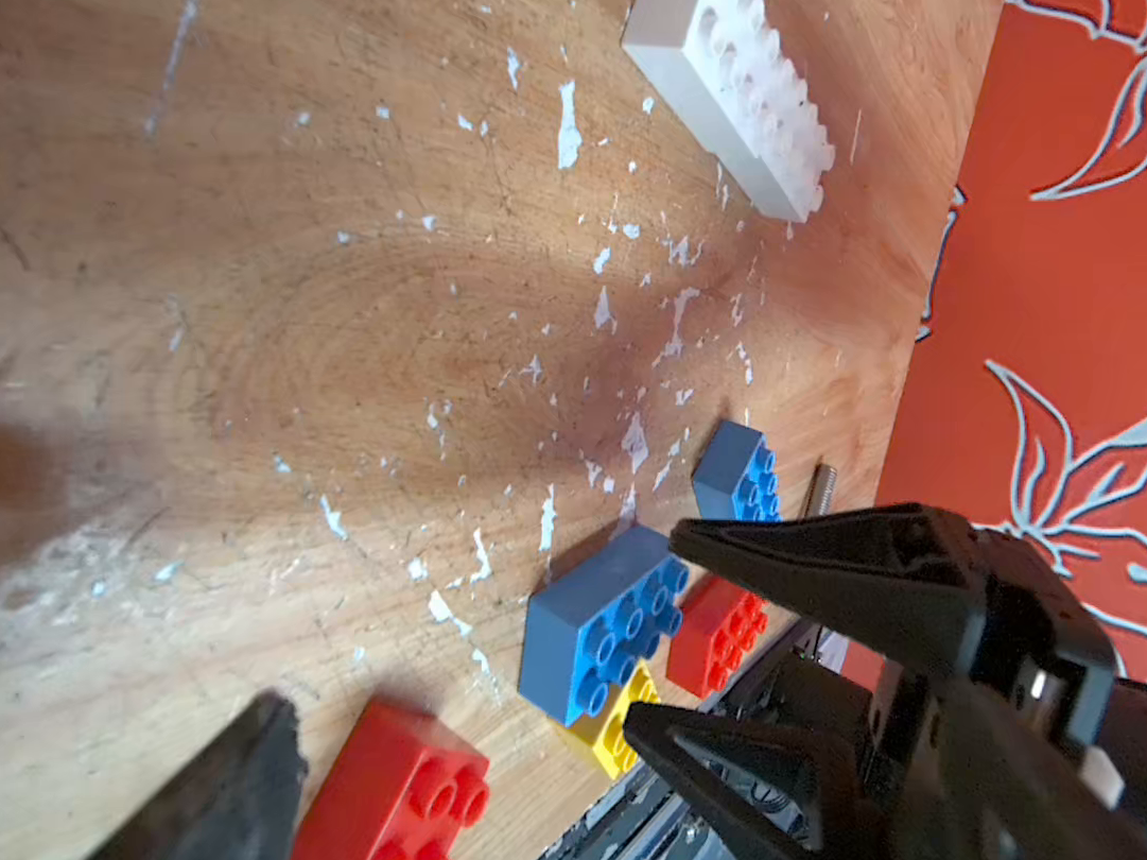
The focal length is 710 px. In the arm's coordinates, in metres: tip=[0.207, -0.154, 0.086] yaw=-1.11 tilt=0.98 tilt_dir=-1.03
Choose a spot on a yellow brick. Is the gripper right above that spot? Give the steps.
Yellow brick: pixel (601, 732)
Going straight down, the gripper lands at: (277, 530)
Error right in the image ~ 0.079 m
Error up in the image ~ -0.119 m
Image right, in the arm's axes = (cos(yaw), sin(yaw)) = (cos(-1.11), sin(-1.11)) = (0.445, -0.896)
Image up, in the arm's axes = (-sin(yaw), cos(yaw)) = (0.896, 0.445)
Move = error right * image right + error up * image up = 0.079 * (0.445, -0.896) + (-0.119) * (0.896, 0.445) = (-0.071, -0.124) m
Goal = tip + move = (0.207, -0.154) + (-0.071, -0.124) = (0.136, -0.278) m
Distance to move = sqrt((-0.071)**2 + (-0.124)**2) = 0.143 m
Lined up (within 0.02 m)? 0.143 >= 0.02, so no
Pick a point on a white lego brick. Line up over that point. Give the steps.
White lego brick: pixel (700, 37)
Going straight down, the gripper lands at: (277, 530)
Error right in the image ~ 0.120 m
Error up in the image ~ 0.075 m
Image right, in the arm's axes = (cos(yaw), sin(yaw)) = (cos(-1.11), sin(-1.11)) = (0.445, -0.896)
Image up, in the arm's axes = (-sin(yaw), cos(yaw)) = (0.896, 0.445)
Move = error right * image right + error up * image up = 0.120 * (0.445, -0.896) + 0.075 * (0.896, 0.445) = (0.121, -0.074) m
Goal = tip + move = (0.207, -0.154) + (0.121, -0.074) = (0.328, -0.228) m
Distance to move = sqrt(0.121**2 + (-0.074)**2) = 0.142 m
Lined up to begin with (within 0.02 m)? 0.142 >= 0.02, so no
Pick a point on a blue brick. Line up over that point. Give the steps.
Blue brick: pixel (601, 617)
Going straight down, the gripper lands at: (277, 530)
Error right in the image ~ 0.079 m
Error up in the image ~ -0.073 m
Image right, in the arm's axes = (cos(yaw), sin(yaw)) = (cos(-1.11), sin(-1.11)) = (0.445, -0.896)
Image up, in the arm's axes = (-sin(yaw), cos(yaw)) = (0.896, 0.445)
Move = error right * image right + error up * image up = 0.079 * (0.445, -0.896) + (-0.073) * (0.896, 0.445) = (-0.030, -0.103) m
Goal = tip + move = (0.207, -0.154) + (-0.030, -0.103) = (0.177, -0.257) m
Distance to move = sqrt((-0.030)**2 + (-0.103)**2) = 0.107 m
Lined up to begin with (within 0.02 m)? 0.107 >= 0.02, so no
